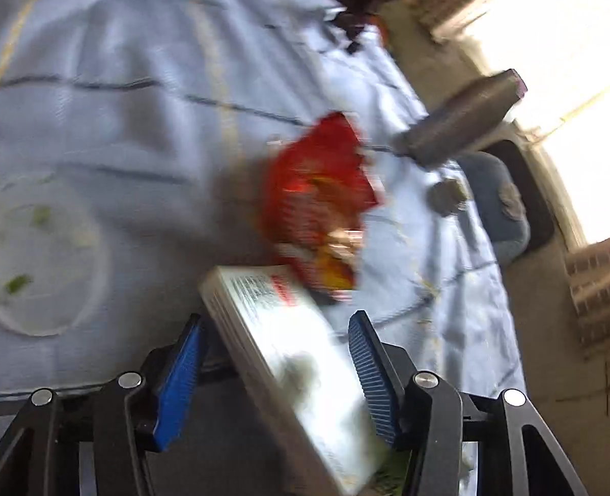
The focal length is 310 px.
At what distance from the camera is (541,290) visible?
91.0 centimetres

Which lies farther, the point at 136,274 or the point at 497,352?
the point at 497,352

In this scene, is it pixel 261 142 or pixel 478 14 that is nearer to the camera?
pixel 261 142

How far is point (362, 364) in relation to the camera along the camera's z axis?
4.00 inches

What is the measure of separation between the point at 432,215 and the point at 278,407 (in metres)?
0.302

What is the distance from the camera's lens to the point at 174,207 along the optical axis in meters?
0.138

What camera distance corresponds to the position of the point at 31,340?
7.6cm

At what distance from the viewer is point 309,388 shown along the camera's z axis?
11.0cm

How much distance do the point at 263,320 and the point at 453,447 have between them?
0.275ft

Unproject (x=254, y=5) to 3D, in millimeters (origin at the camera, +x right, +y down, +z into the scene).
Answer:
(-55, -298, 298)

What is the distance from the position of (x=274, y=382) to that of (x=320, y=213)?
8.2cm

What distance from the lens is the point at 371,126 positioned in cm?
33.6

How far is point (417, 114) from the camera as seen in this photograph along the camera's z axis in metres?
0.484

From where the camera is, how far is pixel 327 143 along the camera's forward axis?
0.172m

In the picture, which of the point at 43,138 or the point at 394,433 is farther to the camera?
the point at 43,138

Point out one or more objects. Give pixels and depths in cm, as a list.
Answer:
- small cap (449,197): 36.0 cm
- round lid (39,255): 8.9 cm
- flat box (304,362): 11.7 cm
- flask (462,123): 33.8 cm
- snack bag (320,210): 15.1 cm

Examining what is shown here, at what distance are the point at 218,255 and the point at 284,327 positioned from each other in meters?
0.048

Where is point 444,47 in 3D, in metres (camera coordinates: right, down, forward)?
(0.654, -0.895, 1.102)
